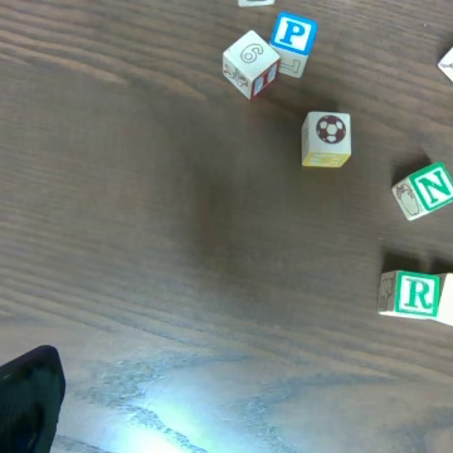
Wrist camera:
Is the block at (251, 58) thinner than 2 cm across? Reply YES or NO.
NO
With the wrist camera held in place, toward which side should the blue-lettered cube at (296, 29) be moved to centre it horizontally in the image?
left
